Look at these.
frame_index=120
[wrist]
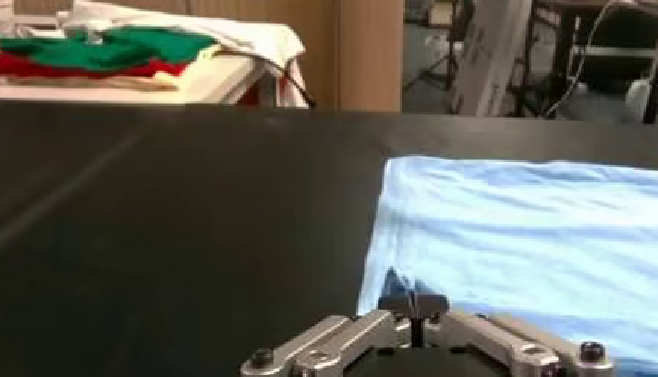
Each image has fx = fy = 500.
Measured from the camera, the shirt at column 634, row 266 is 0.29 metres away.
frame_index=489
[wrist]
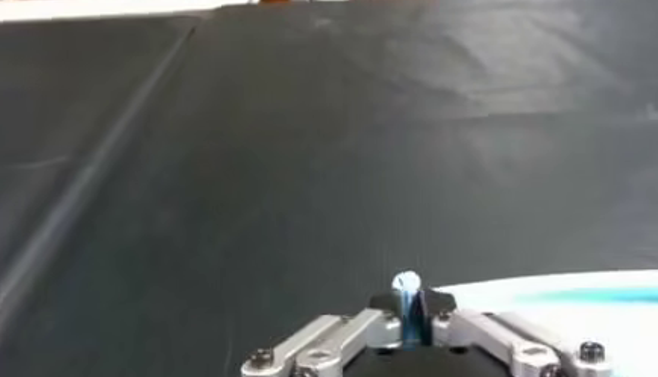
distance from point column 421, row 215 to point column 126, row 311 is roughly 0.15 metres
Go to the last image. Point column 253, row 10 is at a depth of 0.48 metres.
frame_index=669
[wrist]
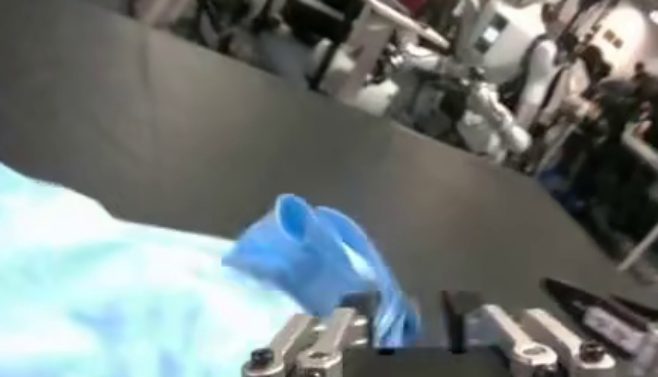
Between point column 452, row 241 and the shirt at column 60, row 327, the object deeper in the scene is point column 452, row 241.
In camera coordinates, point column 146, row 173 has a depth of 0.35 metres.
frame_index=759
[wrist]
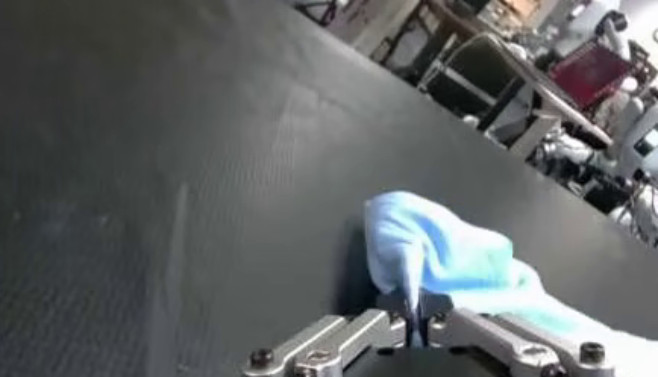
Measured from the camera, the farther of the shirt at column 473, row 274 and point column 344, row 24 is point column 344, row 24.
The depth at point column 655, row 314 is 0.48 metres.
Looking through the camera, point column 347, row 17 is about 2.80 metres away.
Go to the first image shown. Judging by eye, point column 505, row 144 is 0.47 metres from the camera.
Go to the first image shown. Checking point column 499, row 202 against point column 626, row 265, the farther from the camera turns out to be point column 499, row 202.
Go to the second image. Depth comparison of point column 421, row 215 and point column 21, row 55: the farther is point column 21, row 55.
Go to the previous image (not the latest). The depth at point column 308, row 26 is 3.92 metres.
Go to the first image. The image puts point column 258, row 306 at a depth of 0.28 metres.
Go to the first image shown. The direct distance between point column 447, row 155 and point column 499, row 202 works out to 0.10 metres.
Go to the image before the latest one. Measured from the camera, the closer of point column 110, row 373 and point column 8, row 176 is point column 110, row 373.
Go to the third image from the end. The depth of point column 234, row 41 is 0.44 metres.
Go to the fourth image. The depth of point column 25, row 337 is 0.15 metres.
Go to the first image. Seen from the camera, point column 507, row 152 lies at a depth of 0.46 metres.
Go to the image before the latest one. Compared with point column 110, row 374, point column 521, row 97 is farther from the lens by 1.63 metres.
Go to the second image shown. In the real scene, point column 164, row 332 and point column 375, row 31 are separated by 0.29 metres, point to point.
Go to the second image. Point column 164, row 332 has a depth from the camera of 0.24 metres.
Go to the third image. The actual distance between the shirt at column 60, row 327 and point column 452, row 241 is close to 0.36 metres.
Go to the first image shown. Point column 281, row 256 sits 0.32 metres from the camera.
